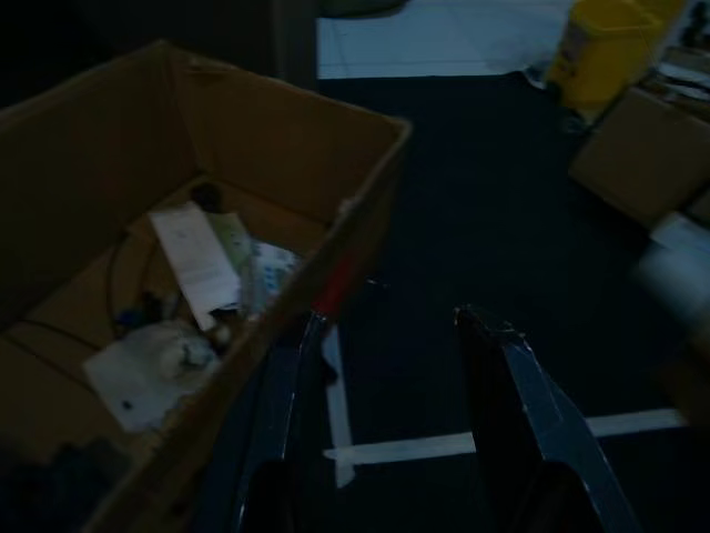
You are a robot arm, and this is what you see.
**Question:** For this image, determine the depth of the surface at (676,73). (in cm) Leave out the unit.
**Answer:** 97.1

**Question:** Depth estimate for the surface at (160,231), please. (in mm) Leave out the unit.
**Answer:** 483

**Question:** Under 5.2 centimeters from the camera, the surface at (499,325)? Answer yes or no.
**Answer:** no

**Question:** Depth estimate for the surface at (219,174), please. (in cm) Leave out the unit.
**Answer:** 58.4

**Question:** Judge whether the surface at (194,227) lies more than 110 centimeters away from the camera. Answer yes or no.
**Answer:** no

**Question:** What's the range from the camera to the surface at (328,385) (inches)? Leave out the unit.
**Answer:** 32.1

